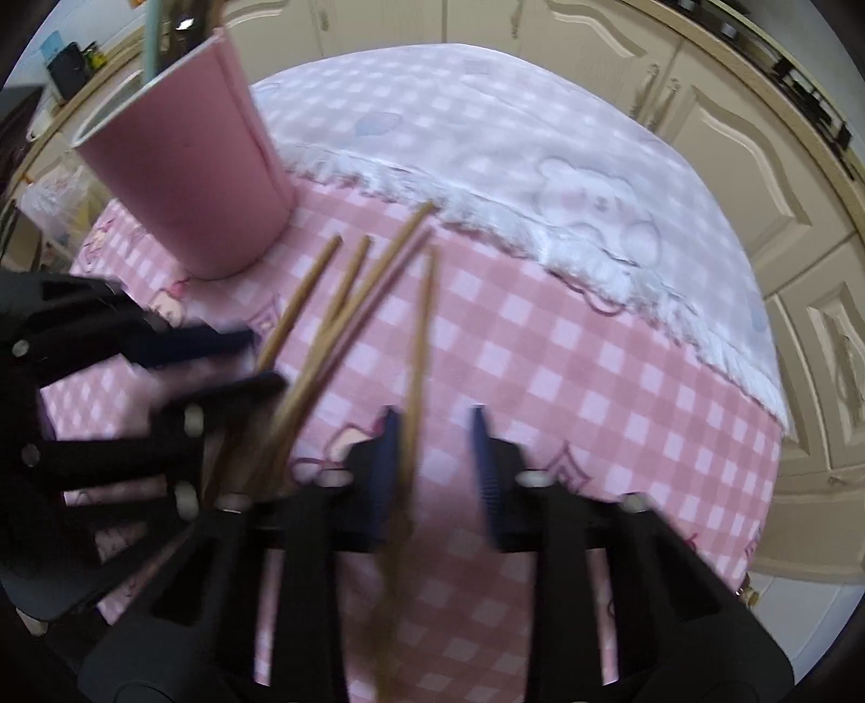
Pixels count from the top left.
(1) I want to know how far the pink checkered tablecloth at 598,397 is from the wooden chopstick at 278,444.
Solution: 13.6 centimeters
